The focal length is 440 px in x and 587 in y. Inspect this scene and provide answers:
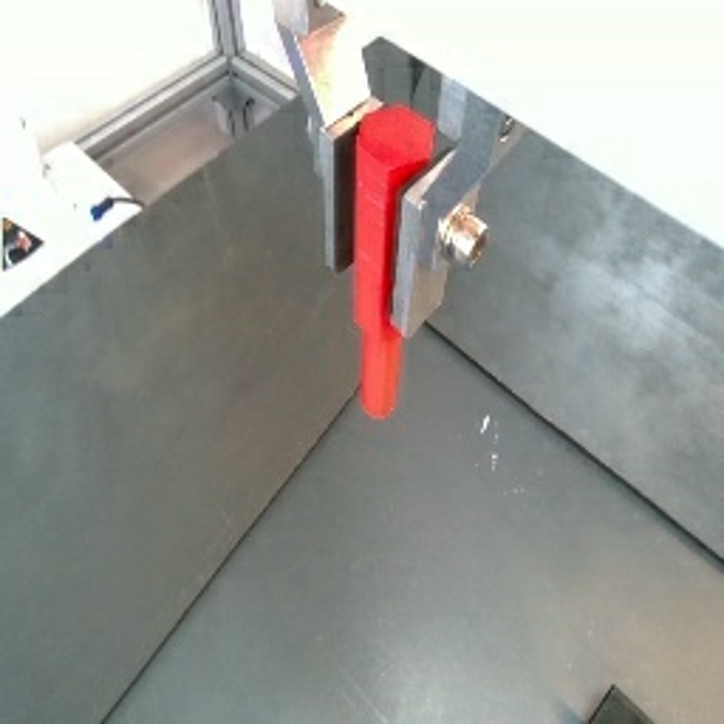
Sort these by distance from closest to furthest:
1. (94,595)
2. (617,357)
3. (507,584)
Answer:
(94,595) < (507,584) < (617,357)

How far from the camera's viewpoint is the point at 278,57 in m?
0.81

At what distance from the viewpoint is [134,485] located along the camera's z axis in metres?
0.33

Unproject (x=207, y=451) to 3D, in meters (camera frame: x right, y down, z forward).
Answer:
(-0.118, 0.052, 0.357)

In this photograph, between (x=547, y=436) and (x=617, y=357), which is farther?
(x=547, y=436)

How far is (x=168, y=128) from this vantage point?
0.80 meters

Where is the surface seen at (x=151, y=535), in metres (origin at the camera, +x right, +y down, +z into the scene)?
(-0.153, 0.097, 0.332)

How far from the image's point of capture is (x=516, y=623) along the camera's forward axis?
0.36 m

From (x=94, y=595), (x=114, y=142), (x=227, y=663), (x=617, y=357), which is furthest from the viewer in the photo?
(x=114, y=142)

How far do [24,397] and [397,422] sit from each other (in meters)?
0.30

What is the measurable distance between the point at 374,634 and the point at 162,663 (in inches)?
6.48

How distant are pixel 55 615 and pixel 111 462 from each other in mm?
82

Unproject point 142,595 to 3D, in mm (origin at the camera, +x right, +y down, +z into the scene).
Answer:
(-158, 129, 329)

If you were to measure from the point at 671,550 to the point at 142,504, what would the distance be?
44.5 cm

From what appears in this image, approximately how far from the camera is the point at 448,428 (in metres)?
0.44

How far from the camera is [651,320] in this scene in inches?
15.44

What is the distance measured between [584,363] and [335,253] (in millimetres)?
358

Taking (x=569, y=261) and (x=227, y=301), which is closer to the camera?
(x=227, y=301)

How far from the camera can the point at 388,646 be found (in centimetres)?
34.7

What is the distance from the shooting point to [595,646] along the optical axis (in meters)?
0.35

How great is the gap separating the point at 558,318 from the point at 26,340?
0.44 m

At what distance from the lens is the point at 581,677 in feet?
1.12

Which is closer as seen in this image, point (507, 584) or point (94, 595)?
point (94, 595)
